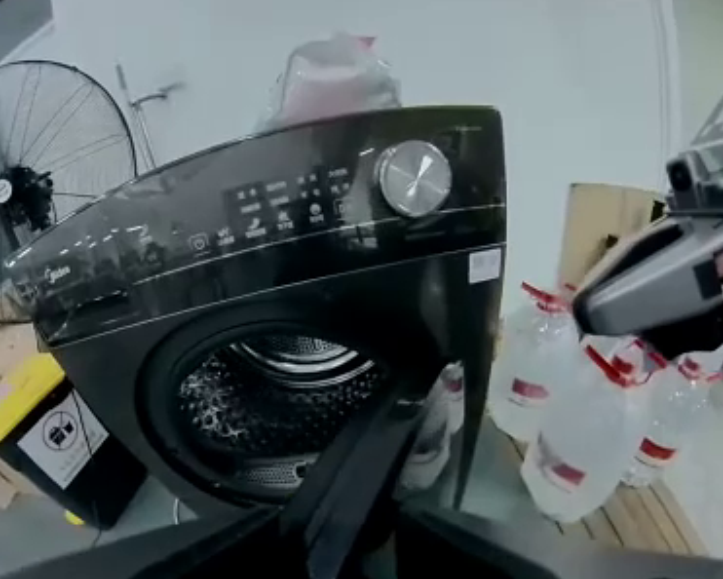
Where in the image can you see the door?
(353, 474)

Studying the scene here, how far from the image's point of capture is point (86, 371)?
0.293 meters

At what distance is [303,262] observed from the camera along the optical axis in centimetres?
28.1

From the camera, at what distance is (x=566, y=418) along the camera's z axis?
610mm

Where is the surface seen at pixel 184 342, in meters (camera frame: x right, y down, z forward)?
(-0.204, 0.053, 0.299)

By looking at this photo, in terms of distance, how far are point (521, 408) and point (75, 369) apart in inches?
45.26

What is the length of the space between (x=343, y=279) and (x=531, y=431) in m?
0.941

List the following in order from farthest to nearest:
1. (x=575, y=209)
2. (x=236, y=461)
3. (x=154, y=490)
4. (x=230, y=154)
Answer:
(x=575, y=209) → (x=154, y=490) → (x=236, y=461) → (x=230, y=154)

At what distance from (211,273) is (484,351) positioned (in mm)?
332

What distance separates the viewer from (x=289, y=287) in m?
0.289

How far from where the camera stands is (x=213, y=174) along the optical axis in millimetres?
244

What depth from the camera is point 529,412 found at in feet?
2.775

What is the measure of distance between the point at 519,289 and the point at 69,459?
1770mm

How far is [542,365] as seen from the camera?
80.4cm

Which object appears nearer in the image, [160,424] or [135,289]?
[135,289]

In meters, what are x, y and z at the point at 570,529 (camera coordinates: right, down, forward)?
(0.675, 0.682, 0.606)

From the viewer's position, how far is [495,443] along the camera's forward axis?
0.908m

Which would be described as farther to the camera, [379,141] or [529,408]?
[529,408]
